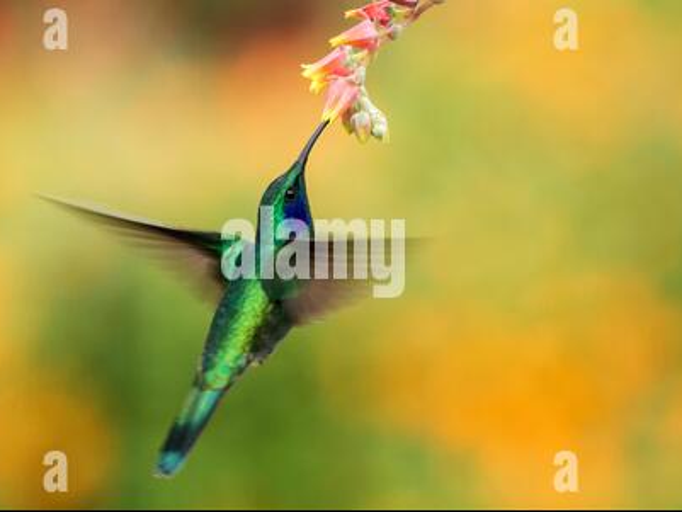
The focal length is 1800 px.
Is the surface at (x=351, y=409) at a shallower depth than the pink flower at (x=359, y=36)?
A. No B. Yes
A.
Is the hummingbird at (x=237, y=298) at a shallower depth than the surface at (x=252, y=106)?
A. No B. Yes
B.
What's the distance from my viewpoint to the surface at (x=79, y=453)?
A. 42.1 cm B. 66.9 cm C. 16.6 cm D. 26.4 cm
B.
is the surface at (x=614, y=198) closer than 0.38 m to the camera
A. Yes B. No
B.
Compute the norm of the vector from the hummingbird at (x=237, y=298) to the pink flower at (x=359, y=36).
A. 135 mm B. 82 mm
B.
